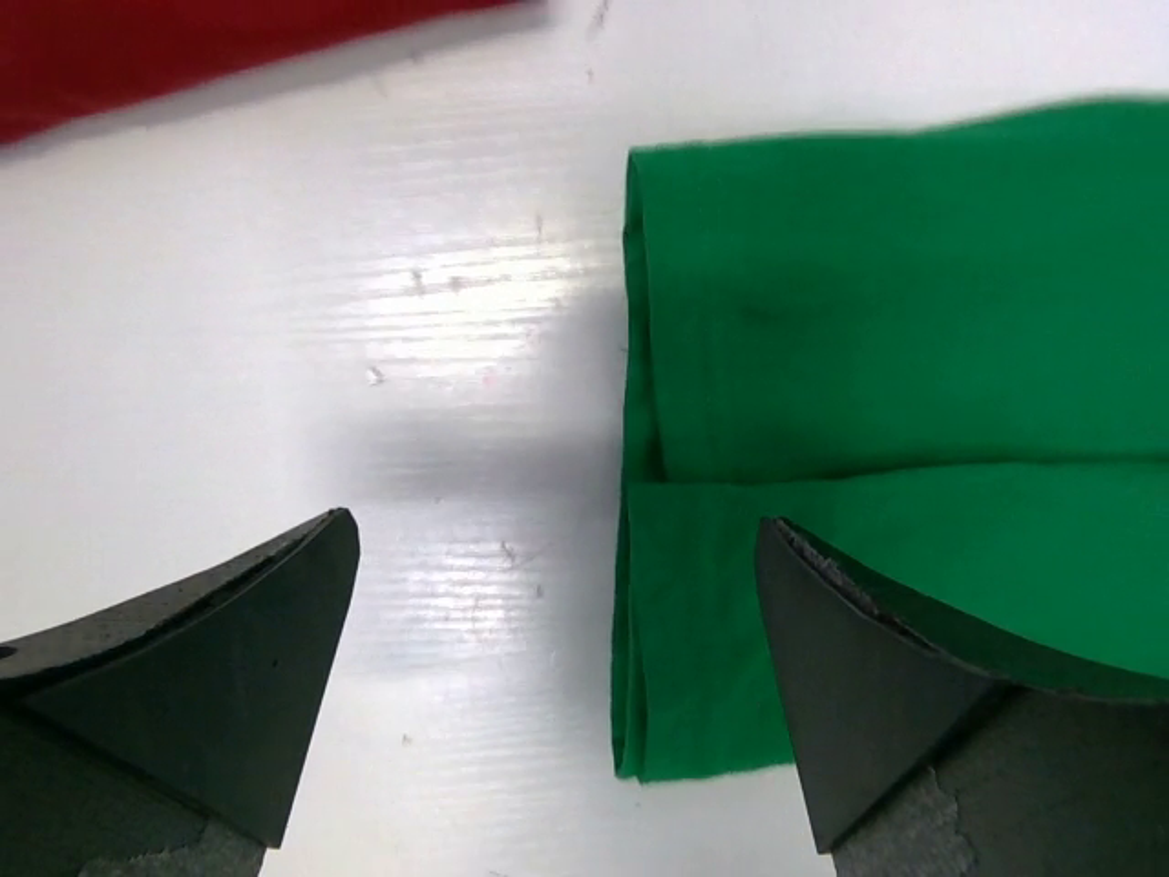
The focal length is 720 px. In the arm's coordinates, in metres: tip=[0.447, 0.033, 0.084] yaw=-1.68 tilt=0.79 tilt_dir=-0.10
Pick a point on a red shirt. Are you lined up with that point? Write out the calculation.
Red shirt: at (183, 55)
Going straight down, the gripper lands at: (565, 483)
Gap right in the image ≈ -0.096 m
Gap up in the image ≈ 0.110 m
Image right, in the arm's axes = (cos(yaw), sin(yaw)) = (cos(-1.68), sin(-1.68)) = (-0.109, -0.994)
Image up, in the arm's axes = (-sin(yaw), cos(yaw)) = (0.994, -0.109)
Move = gap right · image right + gap up · image up = -0.096 · (-0.109, -0.994) + 0.110 · (0.994, -0.109) = (0.120, 0.083) m
New position = tip + move = (0.447, 0.033) + (0.120, 0.083) = (0.567, 0.116) m
Length of the move = √(0.120² + 0.083²) = 0.146 m
Lined up (within 0.02 m)? 0.146 ≥ 0.02, so no
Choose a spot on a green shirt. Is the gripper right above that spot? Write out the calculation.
Green shirt: at (877, 364)
Going straight down, the gripper lands at: (565, 483)
Gap right in the image ≈ 0.089 m
Gap up in the image ≈ 0.036 m
Image right, in the arm's axes = (cos(yaw), sin(yaw)) = (cos(-1.68), sin(-1.68)) = (-0.109, -0.994)
Image up, in the arm's axes = (-sin(yaw), cos(yaw)) = (0.994, -0.109)
Move = gap right · image right + gap up · image up = 0.089 · (-0.109, -0.994) + 0.036 · (0.994, -0.109) = (0.026, -0.092) m
New position = tip + move = (0.447, 0.033) + (0.026, -0.092) = (0.473, -0.059) m
Length of the move = √(0.026² + (-0.092)²) = 0.096 m
Lined up (within 0.02 m)? 0.096 ≥ 0.02, so no
